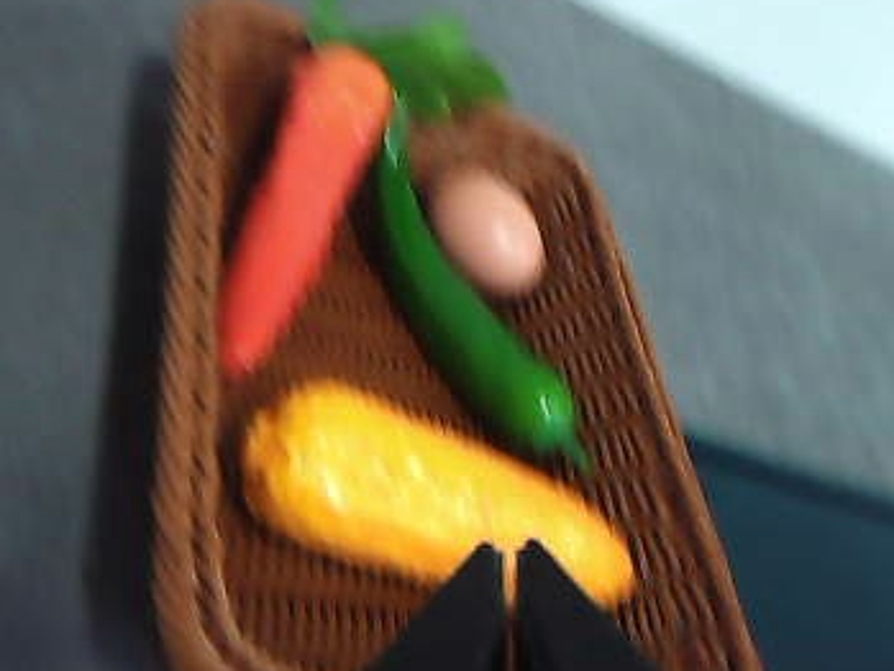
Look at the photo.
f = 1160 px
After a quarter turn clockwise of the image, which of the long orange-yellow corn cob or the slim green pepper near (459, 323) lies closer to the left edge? the long orange-yellow corn cob
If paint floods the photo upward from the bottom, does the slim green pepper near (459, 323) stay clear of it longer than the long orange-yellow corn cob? yes
